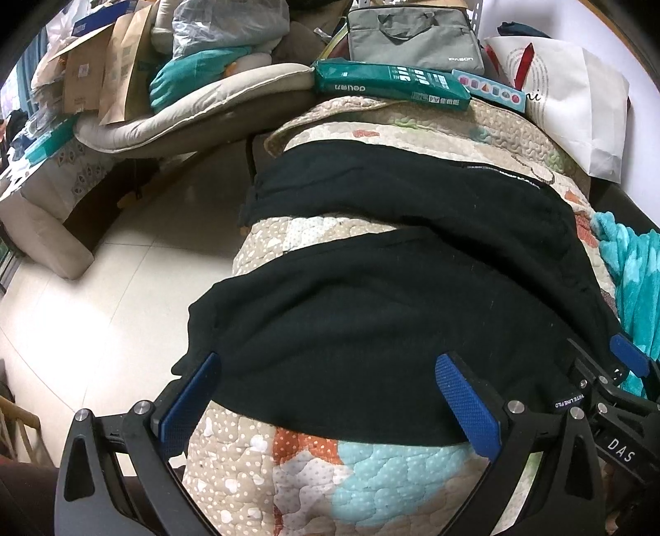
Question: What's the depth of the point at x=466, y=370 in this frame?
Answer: 87 mm, roughly.

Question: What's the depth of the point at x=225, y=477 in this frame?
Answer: 128 mm, roughly.

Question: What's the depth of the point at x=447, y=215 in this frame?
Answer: 215 mm, roughly.

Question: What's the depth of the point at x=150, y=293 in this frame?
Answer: 584 mm, roughly.

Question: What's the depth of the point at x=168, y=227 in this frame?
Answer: 743 mm, roughly.

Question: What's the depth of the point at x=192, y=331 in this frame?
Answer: 208 mm, roughly.

